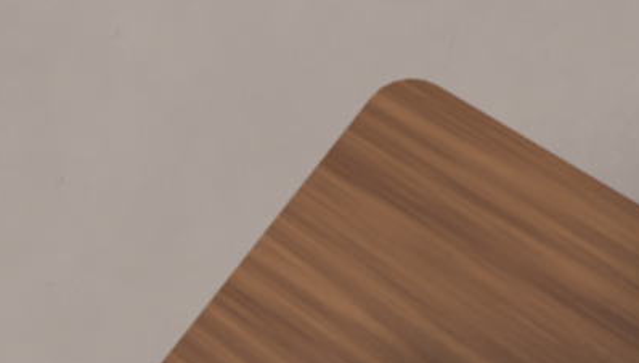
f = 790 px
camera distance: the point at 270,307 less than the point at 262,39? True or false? true
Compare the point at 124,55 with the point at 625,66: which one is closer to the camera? the point at 625,66
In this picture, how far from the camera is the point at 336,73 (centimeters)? 28.4 centimeters
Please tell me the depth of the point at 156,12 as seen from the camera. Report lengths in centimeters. 30.9 centimeters
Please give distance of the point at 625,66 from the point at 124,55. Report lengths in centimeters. 18.0 centimeters
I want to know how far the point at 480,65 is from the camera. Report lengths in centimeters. 27.3 centimeters
